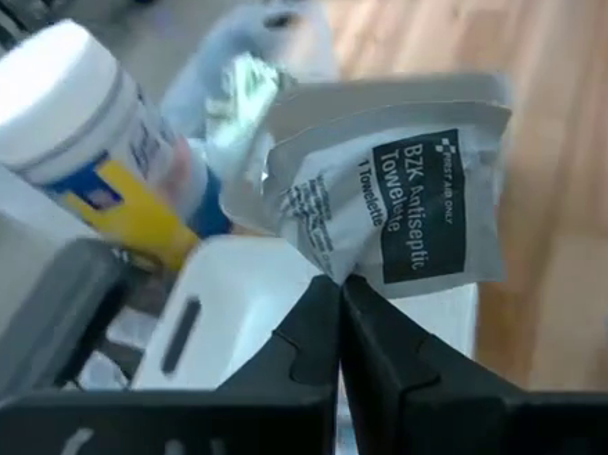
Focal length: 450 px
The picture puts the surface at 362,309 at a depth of 9 cm.
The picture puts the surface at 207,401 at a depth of 3 cm.
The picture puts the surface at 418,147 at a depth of 10 cm.
